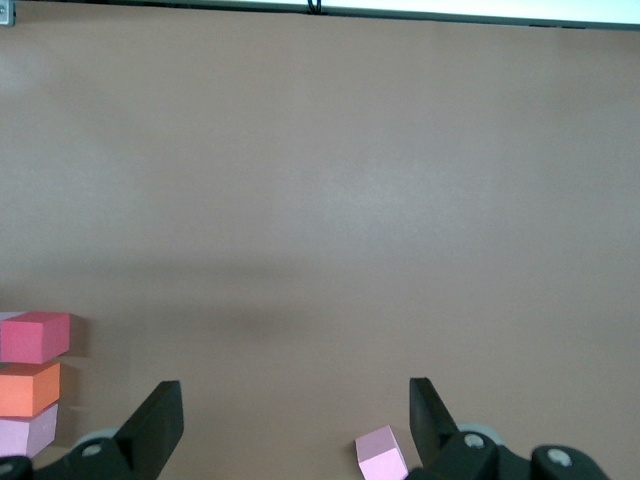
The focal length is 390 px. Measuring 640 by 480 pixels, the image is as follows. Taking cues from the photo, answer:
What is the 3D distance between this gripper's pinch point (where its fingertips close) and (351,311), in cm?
44.8

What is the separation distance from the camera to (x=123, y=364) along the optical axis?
1.994 ft

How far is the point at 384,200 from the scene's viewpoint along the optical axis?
600mm

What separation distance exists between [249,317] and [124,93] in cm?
39.7

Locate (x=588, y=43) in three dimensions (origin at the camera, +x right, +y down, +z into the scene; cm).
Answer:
(41.0, -30.5, 59.1)

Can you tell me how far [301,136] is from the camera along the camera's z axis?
0.59 meters

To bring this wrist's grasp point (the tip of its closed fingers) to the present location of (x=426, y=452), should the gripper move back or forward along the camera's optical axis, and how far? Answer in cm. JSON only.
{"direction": "back", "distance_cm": 3.9}

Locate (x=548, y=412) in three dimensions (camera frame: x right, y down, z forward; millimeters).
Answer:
(361, 273, 612)

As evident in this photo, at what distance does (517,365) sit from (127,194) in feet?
2.19

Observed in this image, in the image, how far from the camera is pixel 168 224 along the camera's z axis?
0.60m

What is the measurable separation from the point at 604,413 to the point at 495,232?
1.117 feet

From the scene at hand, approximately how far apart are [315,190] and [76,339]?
1.459 feet

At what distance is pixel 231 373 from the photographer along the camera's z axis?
0.61 metres

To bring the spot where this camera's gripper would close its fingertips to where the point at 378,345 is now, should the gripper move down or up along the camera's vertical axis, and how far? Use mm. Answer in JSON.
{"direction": "down", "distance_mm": 104}

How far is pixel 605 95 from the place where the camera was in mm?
593

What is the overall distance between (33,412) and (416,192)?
652 millimetres

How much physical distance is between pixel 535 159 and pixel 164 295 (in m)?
0.62

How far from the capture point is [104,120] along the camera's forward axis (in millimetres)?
594

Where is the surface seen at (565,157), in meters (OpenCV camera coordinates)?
(0.379, -0.131, 0.597)

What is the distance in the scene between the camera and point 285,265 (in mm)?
603

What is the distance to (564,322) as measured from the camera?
607mm

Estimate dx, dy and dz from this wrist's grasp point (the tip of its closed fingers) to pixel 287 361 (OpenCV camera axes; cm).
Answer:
(-4.4, 12.9, 44.4)
